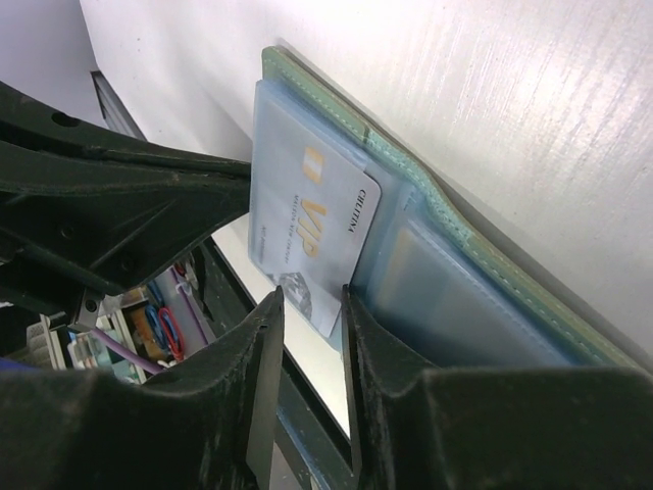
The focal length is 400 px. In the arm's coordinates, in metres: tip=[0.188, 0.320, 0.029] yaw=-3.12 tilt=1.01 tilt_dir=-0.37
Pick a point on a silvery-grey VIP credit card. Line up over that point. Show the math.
Silvery-grey VIP credit card: pixel (311, 219)
Spot straight below the gripper: (325, 294)
Gap right in the picture ≈ -0.006 m
Gap up in the picture ≈ 0.030 m
Picture right, in the arm's axes = (cos(yaw), sin(yaw)) = (cos(-3.12), sin(-3.12)) = (-1.000, -0.022)
Picture up, in the arm's axes = (-sin(yaw), cos(yaw)) = (0.022, -1.000)
Move = gap right × picture right + gap up × picture up = -0.006 × (-1.000, -0.022) + 0.030 × (0.022, -1.000) = (0.007, -0.030) m
Target = tip + move = (0.188, 0.320) + (0.007, -0.030) = (0.195, 0.290) m
Distance to move = √(0.007² + (-0.030)²) = 0.031 m
Lined up already (within 0.02 m)? 0.031 ≥ 0.02, so no
